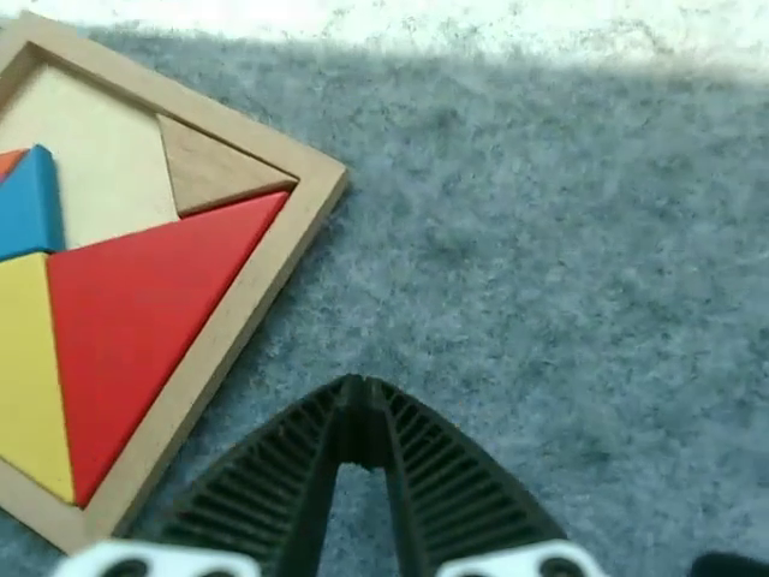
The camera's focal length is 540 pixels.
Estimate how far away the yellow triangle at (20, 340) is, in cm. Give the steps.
Actual size ~ 6.0 cm
Opposite edges: (11, 260), (38, 482)
Size in the image = sqrt((38 - 11)**2 + (482 - 260)**2) = 224 px
Depth = focal length * actual size / size in the image = 540 * 6.0 / 224 = 14.5 cm
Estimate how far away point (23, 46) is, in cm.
17.1
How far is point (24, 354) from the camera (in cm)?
14.1
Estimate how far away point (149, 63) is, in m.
0.173
